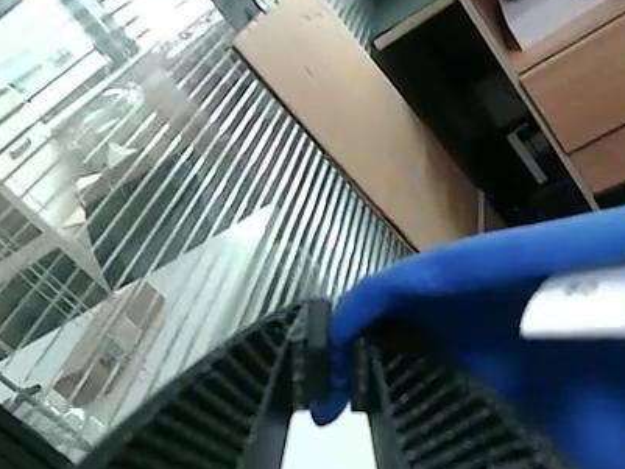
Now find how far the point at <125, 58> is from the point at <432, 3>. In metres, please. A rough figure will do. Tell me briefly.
That's roughly 1.02 meters.
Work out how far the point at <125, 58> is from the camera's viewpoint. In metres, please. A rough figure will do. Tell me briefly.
1.19 meters from the camera.
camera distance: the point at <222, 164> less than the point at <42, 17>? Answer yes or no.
no
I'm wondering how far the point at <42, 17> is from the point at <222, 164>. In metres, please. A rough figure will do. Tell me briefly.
Looks like 0.37 meters.
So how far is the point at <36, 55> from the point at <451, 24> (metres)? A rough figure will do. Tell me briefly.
Just about 1.44 meters.
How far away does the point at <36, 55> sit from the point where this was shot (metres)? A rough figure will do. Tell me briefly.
Maybe 1.03 meters.
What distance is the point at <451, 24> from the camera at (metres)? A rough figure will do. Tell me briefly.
The camera is 2.14 meters from the point at <451, 24>.
